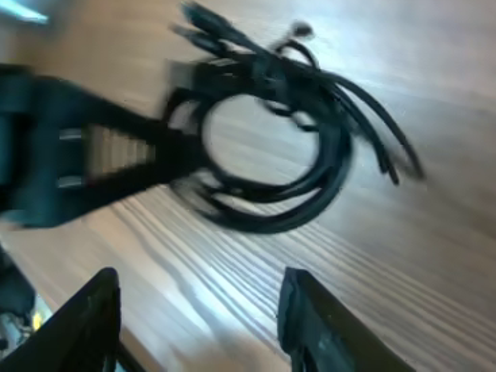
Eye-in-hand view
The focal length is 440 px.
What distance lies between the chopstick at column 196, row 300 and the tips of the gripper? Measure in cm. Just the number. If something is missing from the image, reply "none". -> none
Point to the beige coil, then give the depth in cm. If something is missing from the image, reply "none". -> none
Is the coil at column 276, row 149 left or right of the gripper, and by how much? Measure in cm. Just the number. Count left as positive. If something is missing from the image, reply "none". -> -6.2
